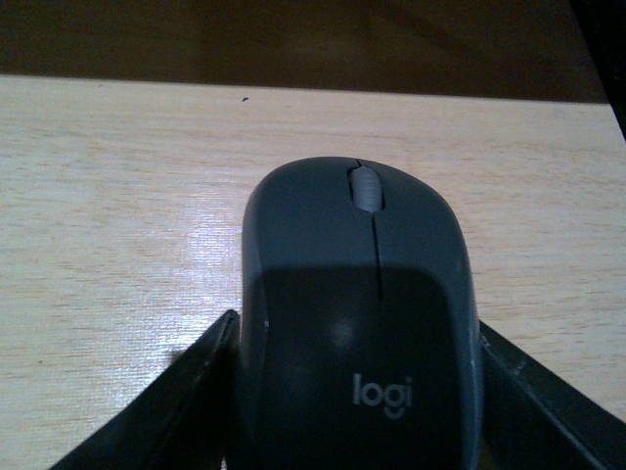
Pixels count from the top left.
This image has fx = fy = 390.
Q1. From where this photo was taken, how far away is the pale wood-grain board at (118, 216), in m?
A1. I'd say 0.11 m.

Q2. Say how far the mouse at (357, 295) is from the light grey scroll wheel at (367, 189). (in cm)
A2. 3 cm

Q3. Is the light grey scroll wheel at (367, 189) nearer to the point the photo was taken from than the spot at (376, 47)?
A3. yes

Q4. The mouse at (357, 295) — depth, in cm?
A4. I'd estimate 8 cm.

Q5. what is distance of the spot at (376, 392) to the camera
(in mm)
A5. Roughly 72 mm.

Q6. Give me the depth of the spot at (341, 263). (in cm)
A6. Roughly 8 cm.

